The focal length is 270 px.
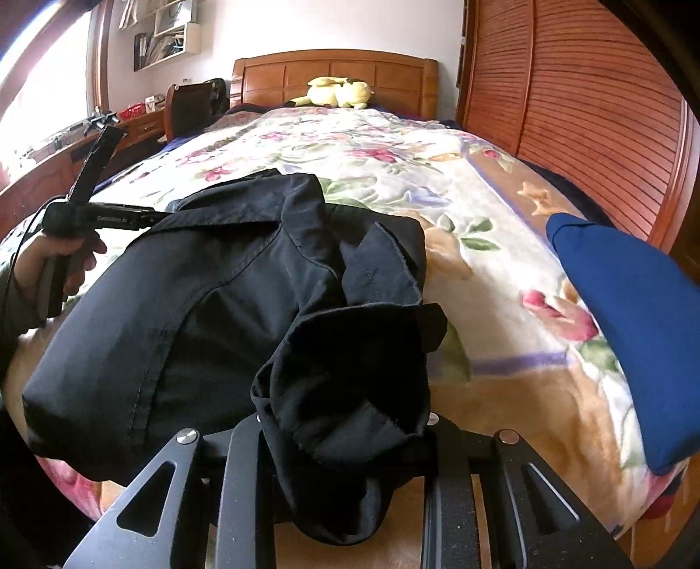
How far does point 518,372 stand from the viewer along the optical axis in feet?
0.551

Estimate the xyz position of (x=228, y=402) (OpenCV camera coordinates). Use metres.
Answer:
(-0.060, 0.052, 0.119)

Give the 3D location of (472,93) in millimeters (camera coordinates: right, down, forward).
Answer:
(682, -1115, 1029)

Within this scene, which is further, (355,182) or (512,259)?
(355,182)

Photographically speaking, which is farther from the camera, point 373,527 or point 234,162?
point 234,162

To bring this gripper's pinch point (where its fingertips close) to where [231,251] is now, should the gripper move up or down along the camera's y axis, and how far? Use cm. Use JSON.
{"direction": "up", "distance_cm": 7.1}

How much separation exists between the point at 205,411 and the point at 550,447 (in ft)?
0.695

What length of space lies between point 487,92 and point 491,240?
117.1cm

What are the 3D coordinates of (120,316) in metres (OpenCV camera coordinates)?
(-0.144, 0.012, 0.126)

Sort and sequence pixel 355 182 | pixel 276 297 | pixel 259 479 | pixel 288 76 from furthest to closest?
pixel 288 76
pixel 355 182
pixel 276 297
pixel 259 479

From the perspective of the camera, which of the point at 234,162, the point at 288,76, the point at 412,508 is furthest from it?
the point at 288,76

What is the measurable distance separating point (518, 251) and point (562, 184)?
355 millimetres

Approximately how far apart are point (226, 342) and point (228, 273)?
0.173 feet

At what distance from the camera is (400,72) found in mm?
1273

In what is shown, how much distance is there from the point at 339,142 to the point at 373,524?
87.3cm

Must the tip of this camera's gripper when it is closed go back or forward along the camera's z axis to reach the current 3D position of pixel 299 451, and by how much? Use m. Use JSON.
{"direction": "back", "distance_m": 0.061}

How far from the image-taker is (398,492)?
111 mm

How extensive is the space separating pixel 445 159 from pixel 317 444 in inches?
27.57

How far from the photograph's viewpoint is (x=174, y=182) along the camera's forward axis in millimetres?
502

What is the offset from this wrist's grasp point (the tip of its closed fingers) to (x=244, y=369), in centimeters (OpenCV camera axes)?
(-5.5, 0.1, 0.2)

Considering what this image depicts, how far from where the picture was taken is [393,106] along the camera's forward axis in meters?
1.407

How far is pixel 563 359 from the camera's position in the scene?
173 millimetres

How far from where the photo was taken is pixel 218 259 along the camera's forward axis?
0.175 m

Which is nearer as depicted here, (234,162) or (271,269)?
(271,269)

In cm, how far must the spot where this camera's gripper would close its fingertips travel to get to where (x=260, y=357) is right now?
4.8

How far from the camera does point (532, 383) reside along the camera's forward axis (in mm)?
160

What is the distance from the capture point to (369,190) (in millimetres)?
422
